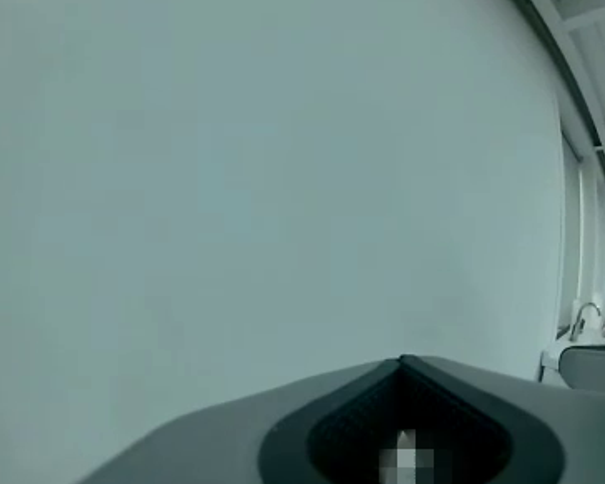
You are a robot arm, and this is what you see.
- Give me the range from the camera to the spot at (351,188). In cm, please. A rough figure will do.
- Approx. 42 cm.
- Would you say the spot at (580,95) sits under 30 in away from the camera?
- No.
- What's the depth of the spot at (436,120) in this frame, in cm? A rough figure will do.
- Approx. 49 cm.
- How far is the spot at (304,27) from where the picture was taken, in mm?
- Approx. 381 mm.
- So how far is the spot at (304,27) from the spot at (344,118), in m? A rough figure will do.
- Approx. 0.19 m.
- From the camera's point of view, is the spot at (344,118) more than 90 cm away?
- No.
